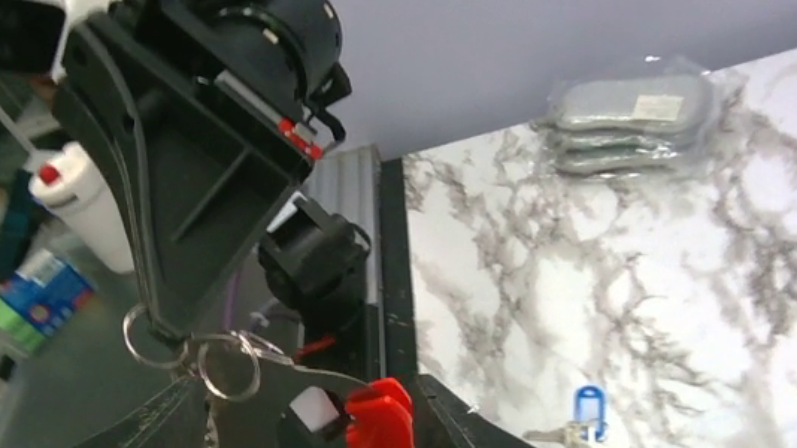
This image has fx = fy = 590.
Query: Which direction and how far sideways to align the fingertips with the blue-headed key at <582, 409> in inches? Leave out the unit. Positive means left.
Result: -8.5
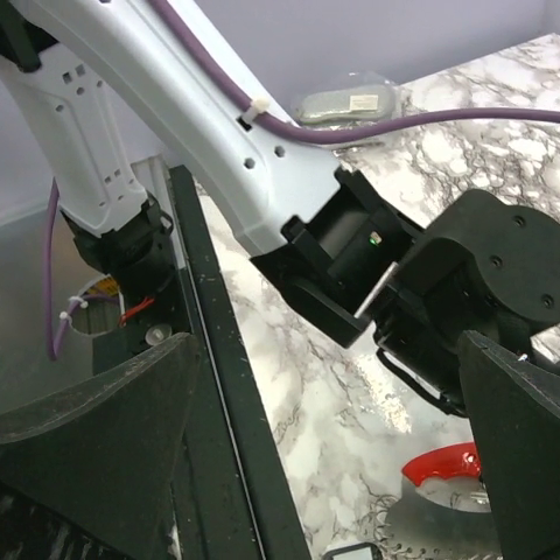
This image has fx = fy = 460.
Query: Which direction and how far sideways to align the fingertips with the black rail at <218, 396> in inches? Leave out the unit. Use signs: + is left.
Result: 4.7
